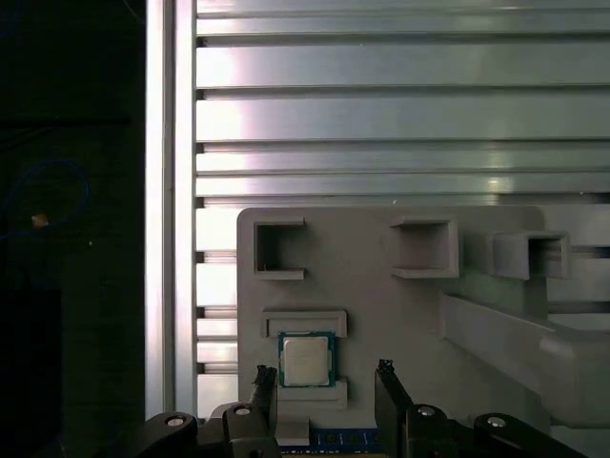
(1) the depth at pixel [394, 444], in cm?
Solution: It's 10.7 cm away.
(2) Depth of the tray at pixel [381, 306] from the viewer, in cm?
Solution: It's roughly 26.4 cm from the lens.
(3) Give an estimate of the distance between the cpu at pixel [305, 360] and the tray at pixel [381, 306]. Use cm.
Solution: ~6.4 cm
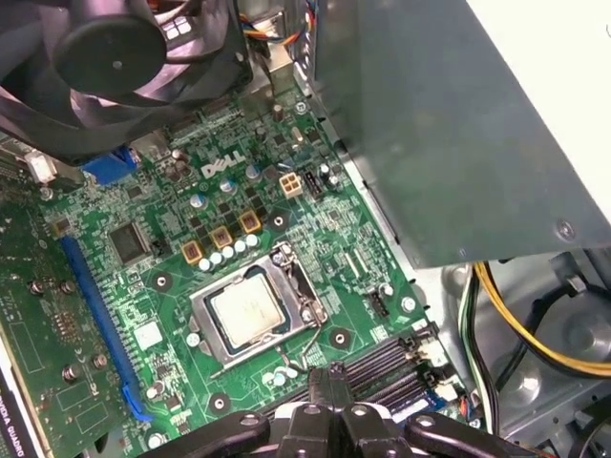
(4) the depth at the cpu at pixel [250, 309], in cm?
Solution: It's 20.7 cm away.
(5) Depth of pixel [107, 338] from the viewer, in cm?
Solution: It's roughly 20.0 cm from the lens.
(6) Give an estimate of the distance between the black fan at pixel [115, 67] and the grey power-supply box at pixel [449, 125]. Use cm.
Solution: ~11.5 cm
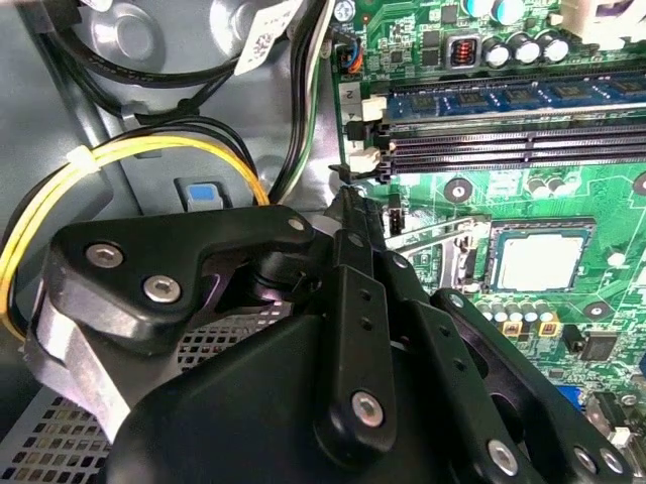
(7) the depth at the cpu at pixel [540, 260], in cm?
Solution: It's 18.1 cm away.
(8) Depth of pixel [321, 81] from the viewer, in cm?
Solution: It's roughly 15.6 cm from the lens.
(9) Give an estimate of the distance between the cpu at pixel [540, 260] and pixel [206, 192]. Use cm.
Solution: ~16.1 cm
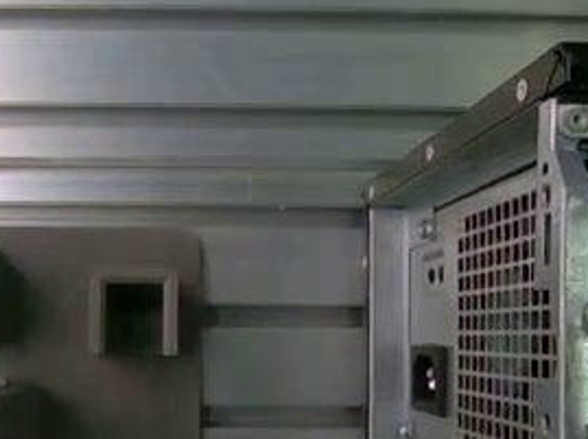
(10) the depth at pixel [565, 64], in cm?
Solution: It's 18.8 cm away.
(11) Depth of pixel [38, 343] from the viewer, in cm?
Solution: It's roughly 32.3 cm from the lens.
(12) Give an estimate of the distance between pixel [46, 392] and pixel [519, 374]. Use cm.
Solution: ~17.8 cm
